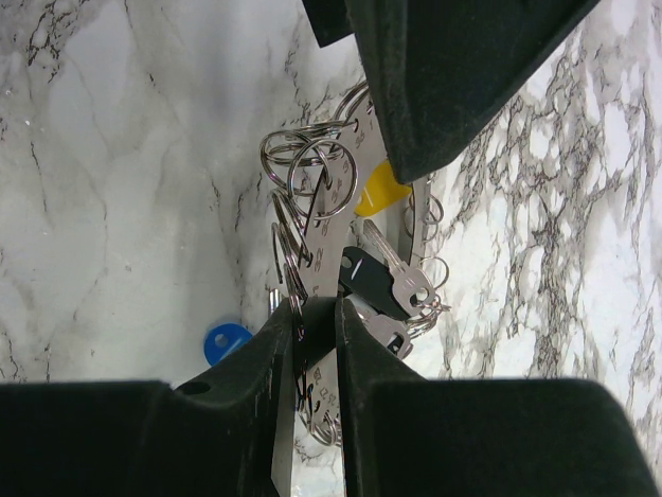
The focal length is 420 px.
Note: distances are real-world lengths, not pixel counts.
### Checking: how far is the spot at pixel column 533, row 314 from the spot at pixel column 33, row 222? Round it.
29 cm.

### Please report the distance between the lens and the spot at pixel column 364, row 65. Round it.
6 cm.

### distance from camera to the spot at pixel column 649, row 250? Round it.
36 cm.

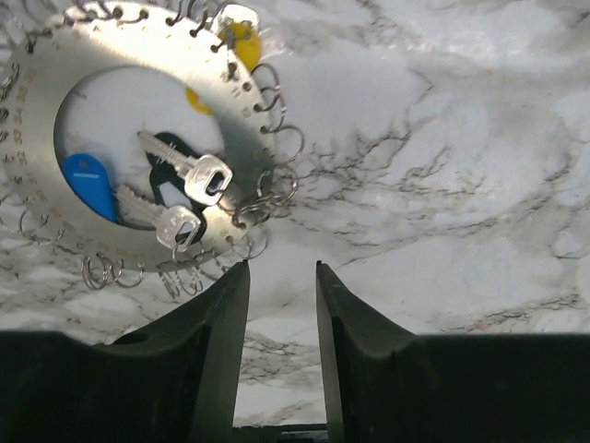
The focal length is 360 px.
### Checking: how far is the spot at pixel column 249, row 79 from the spot at pixel column 265, row 140? Round it.
3 cm.

### Please report the distance between the lens and the spot at pixel column 25, row 272. Round it.
22 cm.

### distance from camera to the spot at pixel column 31, row 70? Round it.
17 cm.

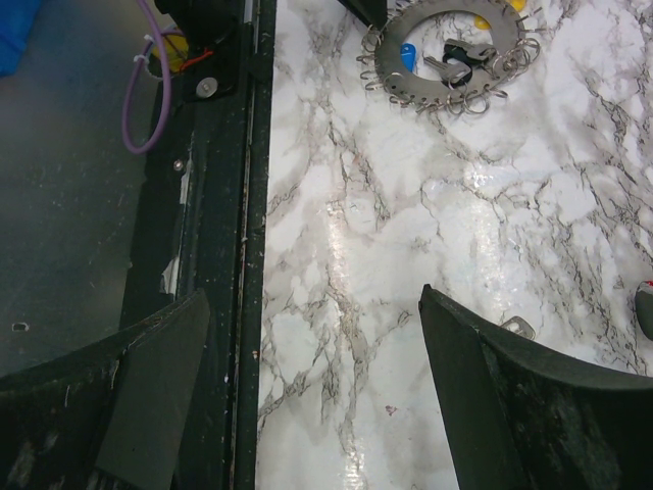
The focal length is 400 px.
### Checking: how far is the spot at pixel column 481, row 370 from the spot at pixel column 220, row 185? Round it.
37 cm.

### Please report the distance between the lens and the spot at pixel column 369, row 388. Round it.
30 cm.

### distance from camera to the spot at pixel column 220, row 185? Round it.
42 cm.

